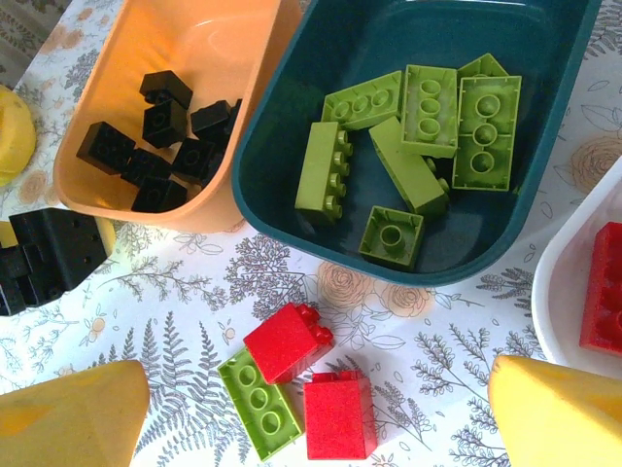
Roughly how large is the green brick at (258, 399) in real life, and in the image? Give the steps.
True span ≈ 6.3 cm
Edges: (236, 354), (282, 447)
Span in the image = √((282 − 236)² + (447 − 354)²) = 104 px
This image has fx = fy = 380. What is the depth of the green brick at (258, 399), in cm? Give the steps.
Depth = focal length × true span / span in the image = 380 × 6.3 / 104 = 23.0 cm
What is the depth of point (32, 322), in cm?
33.7
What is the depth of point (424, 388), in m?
0.218
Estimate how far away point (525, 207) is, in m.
0.168
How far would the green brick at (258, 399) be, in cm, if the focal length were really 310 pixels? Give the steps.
Depth = focal length × true span / span in the image = 310 × 6.3 / 104 = 18.8 cm
